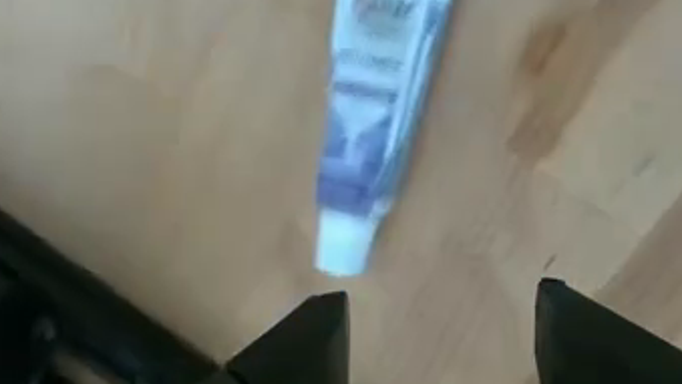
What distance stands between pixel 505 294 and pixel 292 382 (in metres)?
0.15

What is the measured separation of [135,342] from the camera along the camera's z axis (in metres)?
0.25

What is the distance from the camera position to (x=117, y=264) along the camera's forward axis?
0.863 ft

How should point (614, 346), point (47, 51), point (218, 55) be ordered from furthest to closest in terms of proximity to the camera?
point (47, 51), point (218, 55), point (614, 346)

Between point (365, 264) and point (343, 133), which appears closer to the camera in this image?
point (343, 133)

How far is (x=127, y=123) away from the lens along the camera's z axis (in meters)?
0.24

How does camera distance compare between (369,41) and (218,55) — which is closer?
(369,41)

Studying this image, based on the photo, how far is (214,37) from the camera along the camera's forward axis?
0.22m

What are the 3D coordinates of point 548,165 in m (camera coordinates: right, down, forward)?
(0.061, -0.008, 0.189)

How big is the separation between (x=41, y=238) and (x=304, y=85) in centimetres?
13.8

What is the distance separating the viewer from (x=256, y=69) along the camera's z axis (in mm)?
215

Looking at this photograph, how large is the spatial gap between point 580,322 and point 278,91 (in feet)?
0.48

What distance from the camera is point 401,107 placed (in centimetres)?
18.9

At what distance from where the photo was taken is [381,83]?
188mm

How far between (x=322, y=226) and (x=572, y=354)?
0.14 m

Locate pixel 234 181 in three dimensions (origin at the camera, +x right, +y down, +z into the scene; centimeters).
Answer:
(-3.7, -0.3, 23.1)

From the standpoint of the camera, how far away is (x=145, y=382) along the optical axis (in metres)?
0.25

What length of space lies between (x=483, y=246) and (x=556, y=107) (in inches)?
1.93

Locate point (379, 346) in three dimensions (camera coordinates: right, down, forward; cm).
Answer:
(1.4, 5.5, 22.9)

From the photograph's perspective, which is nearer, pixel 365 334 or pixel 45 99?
pixel 365 334

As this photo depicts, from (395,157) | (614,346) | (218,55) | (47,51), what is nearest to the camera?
(614,346)

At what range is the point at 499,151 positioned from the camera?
0.632 feet
